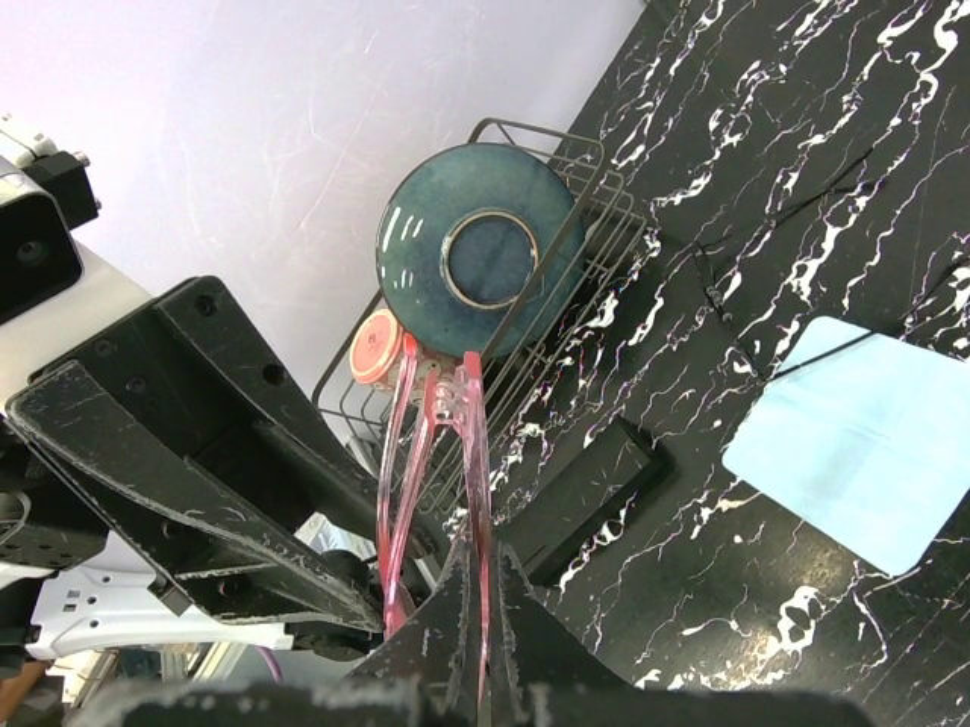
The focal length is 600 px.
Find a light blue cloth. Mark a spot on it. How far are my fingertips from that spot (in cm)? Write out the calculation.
Where the fingertips would meet: at (483, 447), depth ≈ 14.9 cm
Light blue cloth: at (857, 439), depth ≈ 32.0 cm
Ahead = object depth - fingertip depth = 32.0 - 14.9 = 17.1 cm
Right of the fingertips ≈ 20.1 cm
Down from the fingertips ≈ 1.9 cm
Straight-line distance = √(ahead² + right² + down²) = √(17.1² + 20.1² + 1.9²) = 26.5 cm
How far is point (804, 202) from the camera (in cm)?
38.1
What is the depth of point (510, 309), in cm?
42.9
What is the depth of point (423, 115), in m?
0.557
